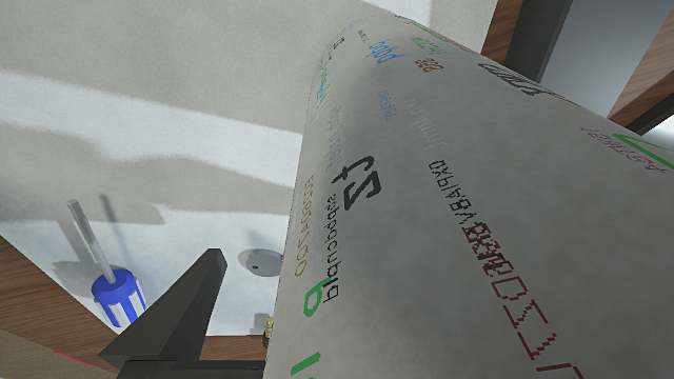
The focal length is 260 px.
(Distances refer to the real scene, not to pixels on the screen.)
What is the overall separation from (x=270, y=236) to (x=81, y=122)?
0.335 feet

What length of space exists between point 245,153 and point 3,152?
0.111 metres

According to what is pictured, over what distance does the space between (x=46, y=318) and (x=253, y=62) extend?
0.957 ft

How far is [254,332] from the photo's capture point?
24.6cm

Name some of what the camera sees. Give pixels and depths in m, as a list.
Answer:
- screwdriver [114, 287]: 0.165 m
- can [468, 224]: 0.016 m
- plug [268, 332]: 0.228 m
- key [264, 262]: 0.172 m
- block [585, 45]: 0.079 m

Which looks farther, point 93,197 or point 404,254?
point 93,197

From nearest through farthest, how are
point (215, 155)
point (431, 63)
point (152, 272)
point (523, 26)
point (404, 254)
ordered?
point (404, 254), point (431, 63), point (523, 26), point (215, 155), point (152, 272)

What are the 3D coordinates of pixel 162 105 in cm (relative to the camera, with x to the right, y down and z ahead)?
(-7.3, -3.5, 10.9)

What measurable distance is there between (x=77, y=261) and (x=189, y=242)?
0.265ft

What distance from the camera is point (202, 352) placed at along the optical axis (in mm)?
274

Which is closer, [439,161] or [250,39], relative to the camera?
[439,161]

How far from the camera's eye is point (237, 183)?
136 mm

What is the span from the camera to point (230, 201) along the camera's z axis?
0.143 metres

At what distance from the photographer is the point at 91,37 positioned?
9.3cm

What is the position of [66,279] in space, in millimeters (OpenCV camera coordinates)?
(-191, 64, 185)

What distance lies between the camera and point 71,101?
107 millimetres

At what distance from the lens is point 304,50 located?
0.097 metres

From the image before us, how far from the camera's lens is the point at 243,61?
9.9 cm
